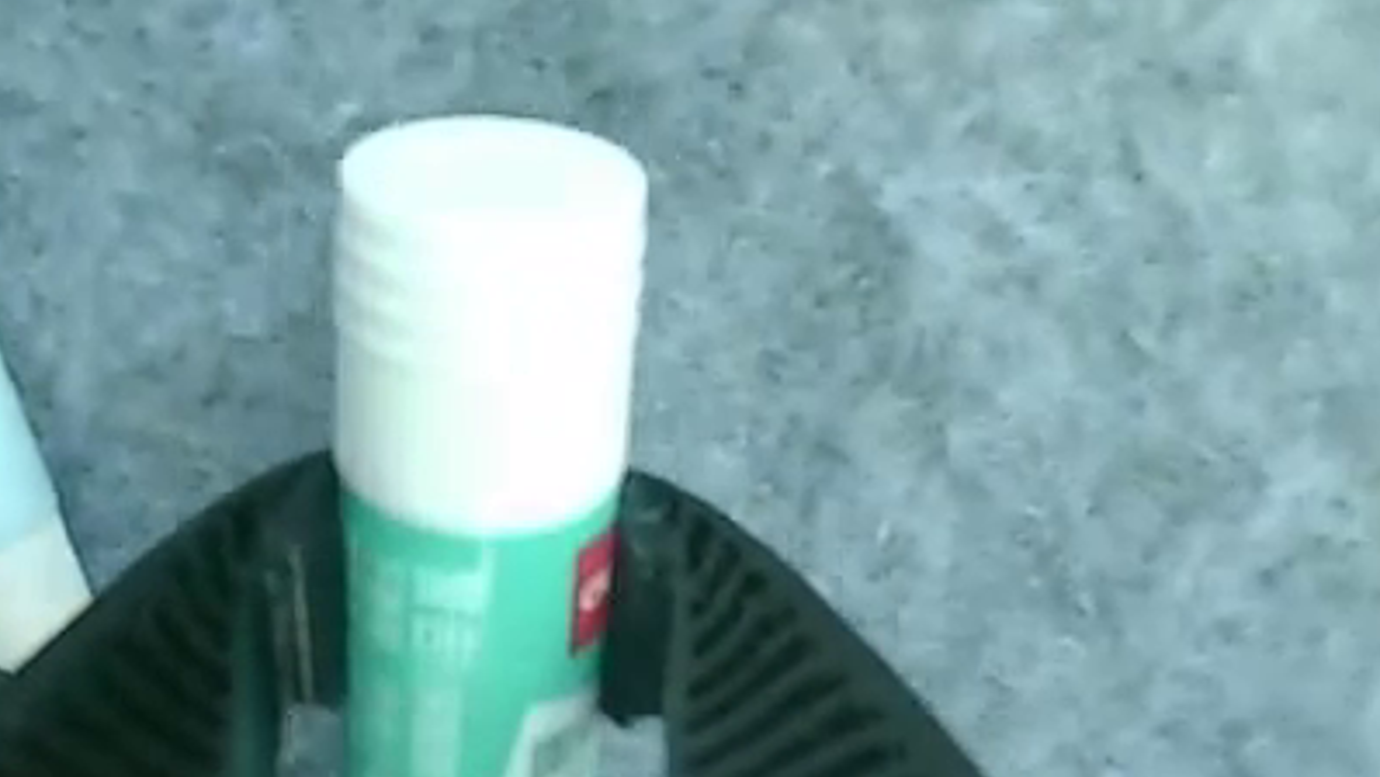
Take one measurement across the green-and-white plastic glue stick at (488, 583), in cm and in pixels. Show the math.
Physical size ≈ 2.0 cm
Opposite edges: (348, 580), (608, 587)
Size in the image = √((608 - 348)² + (587 - 580)²) = 260 px
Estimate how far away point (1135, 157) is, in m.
0.145
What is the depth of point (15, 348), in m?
0.148
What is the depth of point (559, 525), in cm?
11.5
